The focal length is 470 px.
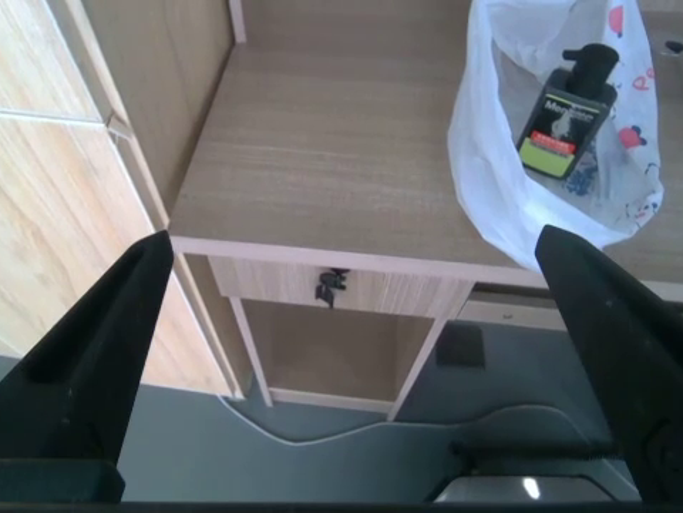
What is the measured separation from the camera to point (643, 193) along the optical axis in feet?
1.481

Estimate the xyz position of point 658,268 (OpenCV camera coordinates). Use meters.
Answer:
(0.303, 0.012, 0.471)

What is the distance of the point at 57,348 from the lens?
0.084 meters

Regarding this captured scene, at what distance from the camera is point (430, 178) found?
51.8 centimetres

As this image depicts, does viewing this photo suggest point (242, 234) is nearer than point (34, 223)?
Yes

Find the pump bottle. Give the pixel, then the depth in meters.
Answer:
(561, 114), 0.469 meters

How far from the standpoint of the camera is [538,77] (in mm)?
611

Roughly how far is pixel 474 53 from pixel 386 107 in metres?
0.138

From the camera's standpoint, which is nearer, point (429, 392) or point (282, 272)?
point (282, 272)

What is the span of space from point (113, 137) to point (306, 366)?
2.345 feet

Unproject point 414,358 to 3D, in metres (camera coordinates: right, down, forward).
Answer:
(0.117, 0.167, 0.775)

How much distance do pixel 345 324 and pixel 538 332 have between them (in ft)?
1.685

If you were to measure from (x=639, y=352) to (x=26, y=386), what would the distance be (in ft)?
0.366

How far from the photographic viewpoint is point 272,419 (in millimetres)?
1067

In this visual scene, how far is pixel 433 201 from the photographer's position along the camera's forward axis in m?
0.501

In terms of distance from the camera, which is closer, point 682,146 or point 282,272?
point 282,272

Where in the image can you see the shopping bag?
(494,185)

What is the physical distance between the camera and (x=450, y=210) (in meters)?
0.496

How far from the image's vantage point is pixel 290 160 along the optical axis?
52.1 centimetres
